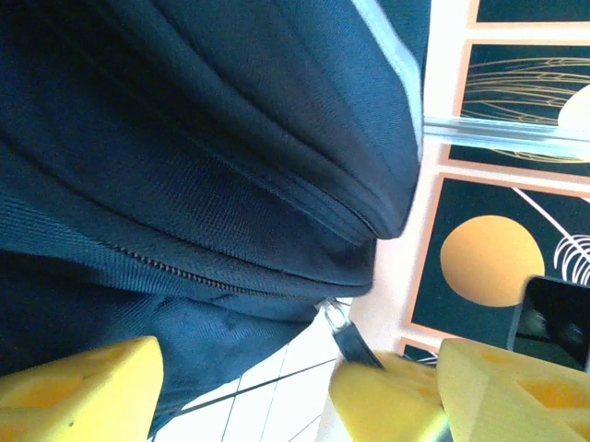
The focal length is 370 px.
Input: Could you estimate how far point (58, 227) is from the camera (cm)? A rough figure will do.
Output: It's about 8 centimetres away.
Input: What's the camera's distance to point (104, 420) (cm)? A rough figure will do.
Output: Its depth is about 7 centimetres.
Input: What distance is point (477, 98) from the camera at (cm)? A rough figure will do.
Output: Roughly 67 centimetres.
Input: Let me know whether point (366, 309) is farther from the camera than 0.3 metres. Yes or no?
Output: yes
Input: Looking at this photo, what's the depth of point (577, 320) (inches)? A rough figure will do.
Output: Roughly 6 inches.
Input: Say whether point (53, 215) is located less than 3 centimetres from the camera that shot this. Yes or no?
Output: no
